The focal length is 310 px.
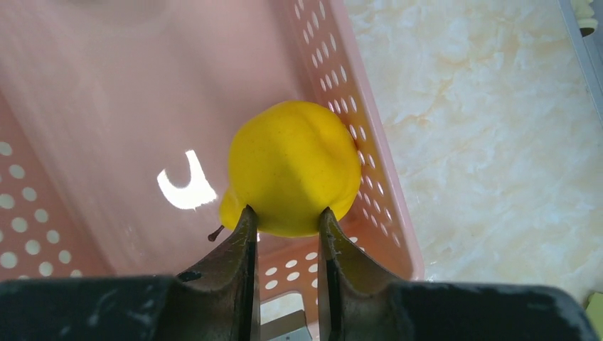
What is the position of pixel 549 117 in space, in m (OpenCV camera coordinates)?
(0.188, -0.042, 0.231)

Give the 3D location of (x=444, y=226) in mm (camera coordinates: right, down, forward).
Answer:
(112, 42, 240)

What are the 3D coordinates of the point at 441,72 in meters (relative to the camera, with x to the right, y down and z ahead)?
(0.100, -0.071, 0.218)

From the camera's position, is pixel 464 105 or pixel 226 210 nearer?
pixel 226 210

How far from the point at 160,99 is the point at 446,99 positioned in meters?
0.201

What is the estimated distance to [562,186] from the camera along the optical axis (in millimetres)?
242

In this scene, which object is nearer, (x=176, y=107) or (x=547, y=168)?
(x=176, y=107)

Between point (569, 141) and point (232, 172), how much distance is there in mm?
260

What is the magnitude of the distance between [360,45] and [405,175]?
0.099m

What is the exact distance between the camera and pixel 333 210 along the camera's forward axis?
0.139 m

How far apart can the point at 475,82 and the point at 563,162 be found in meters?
0.099

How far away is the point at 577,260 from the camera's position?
10.07 inches

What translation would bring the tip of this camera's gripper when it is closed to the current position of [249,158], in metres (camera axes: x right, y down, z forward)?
(-0.019, -0.027, -0.015)

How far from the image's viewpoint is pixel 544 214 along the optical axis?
0.246m

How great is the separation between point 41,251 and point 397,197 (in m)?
0.204

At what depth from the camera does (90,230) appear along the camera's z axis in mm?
218

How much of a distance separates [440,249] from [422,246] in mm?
16

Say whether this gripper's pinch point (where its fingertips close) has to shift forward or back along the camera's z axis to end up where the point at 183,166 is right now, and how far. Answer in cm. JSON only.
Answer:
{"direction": "forward", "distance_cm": 6.6}

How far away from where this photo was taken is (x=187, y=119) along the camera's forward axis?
210 mm

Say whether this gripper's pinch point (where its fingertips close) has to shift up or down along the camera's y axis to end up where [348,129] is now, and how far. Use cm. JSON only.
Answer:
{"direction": "up", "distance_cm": 4.4}

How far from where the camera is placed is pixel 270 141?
13.4 cm

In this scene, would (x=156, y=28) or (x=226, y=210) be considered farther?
(x=156, y=28)

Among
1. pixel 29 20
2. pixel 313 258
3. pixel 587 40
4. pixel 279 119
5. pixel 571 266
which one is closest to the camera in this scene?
pixel 313 258

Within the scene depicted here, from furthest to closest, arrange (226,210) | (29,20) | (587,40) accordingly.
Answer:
1. (587,40)
2. (29,20)
3. (226,210)

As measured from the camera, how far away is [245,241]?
97 mm

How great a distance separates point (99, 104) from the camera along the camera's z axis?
0.203m

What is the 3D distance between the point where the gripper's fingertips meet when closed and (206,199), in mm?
97
